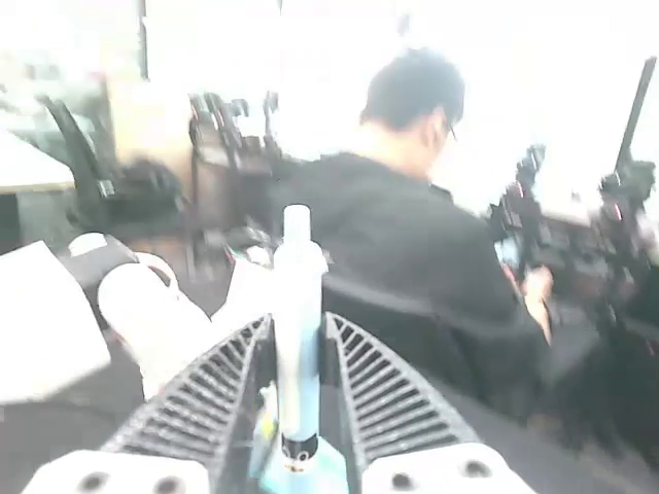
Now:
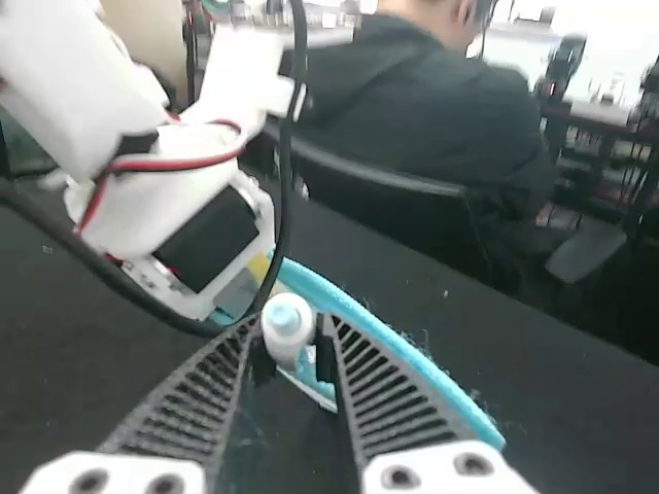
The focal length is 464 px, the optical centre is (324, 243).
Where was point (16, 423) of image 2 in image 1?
out of view
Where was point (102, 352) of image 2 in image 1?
hidden
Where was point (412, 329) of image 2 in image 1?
hidden
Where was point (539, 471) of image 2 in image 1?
out of view
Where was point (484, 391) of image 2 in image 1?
hidden
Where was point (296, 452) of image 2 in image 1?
out of view
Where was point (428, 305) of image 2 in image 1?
hidden
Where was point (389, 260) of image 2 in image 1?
hidden
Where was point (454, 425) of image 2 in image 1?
on the gripper
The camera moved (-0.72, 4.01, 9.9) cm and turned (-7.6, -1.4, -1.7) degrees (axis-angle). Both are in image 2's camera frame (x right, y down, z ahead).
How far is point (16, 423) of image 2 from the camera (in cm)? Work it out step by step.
Match in image 1: out of view, so can't triangulate
Depth ≈ 31.1 cm
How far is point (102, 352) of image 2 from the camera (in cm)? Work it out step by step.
Match in image 1: hidden, so can't triangulate
Depth ≈ 36.9 cm
